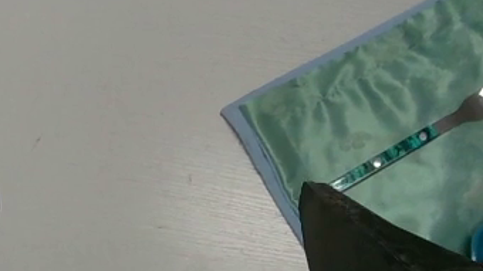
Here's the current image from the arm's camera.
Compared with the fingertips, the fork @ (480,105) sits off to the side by 11.1 inches right.
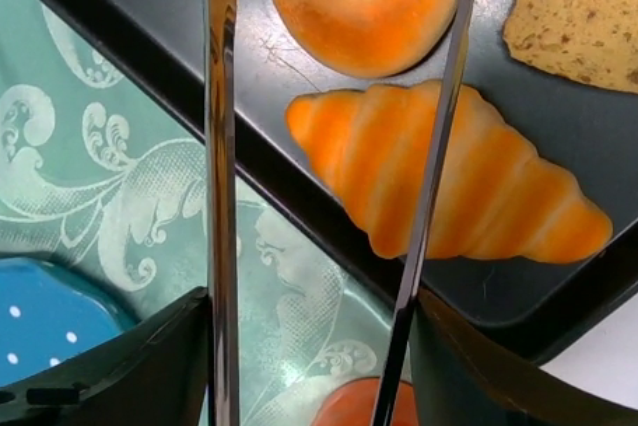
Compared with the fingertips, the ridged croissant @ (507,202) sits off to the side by 3.0 inches right.
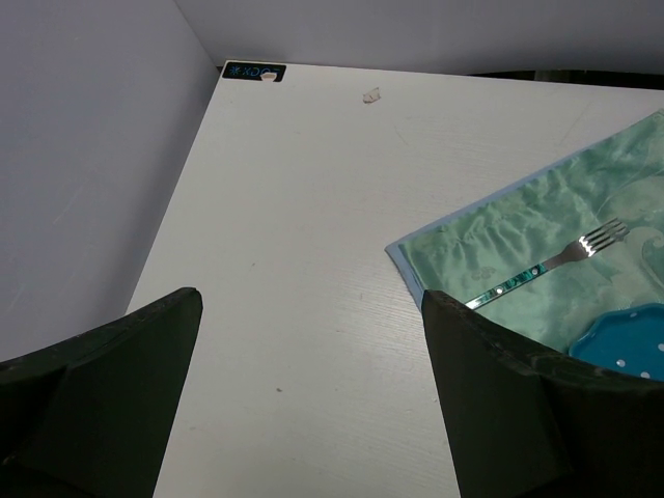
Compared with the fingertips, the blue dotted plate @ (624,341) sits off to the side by 12.9 inches right.
